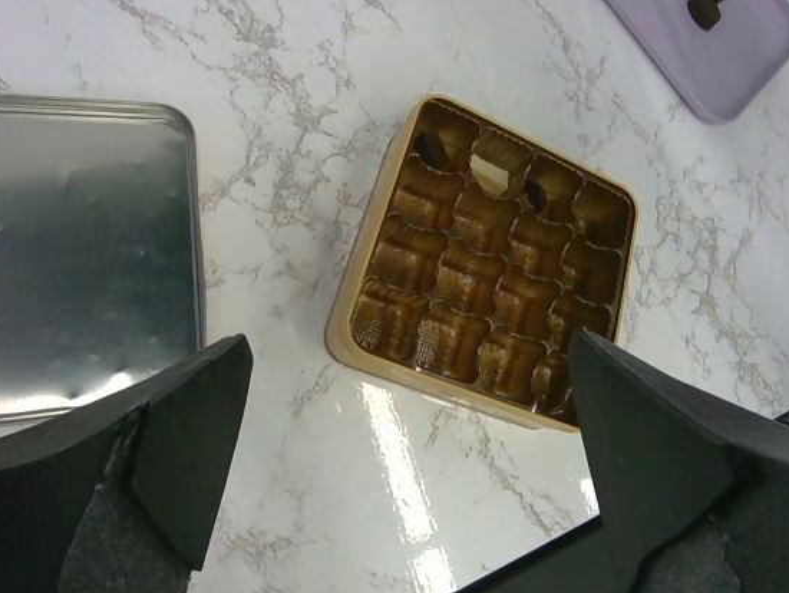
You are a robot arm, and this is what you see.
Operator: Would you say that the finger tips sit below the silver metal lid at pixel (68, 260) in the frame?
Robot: yes
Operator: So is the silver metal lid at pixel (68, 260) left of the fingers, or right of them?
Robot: left
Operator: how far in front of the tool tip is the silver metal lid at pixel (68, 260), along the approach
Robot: 0.132 meters
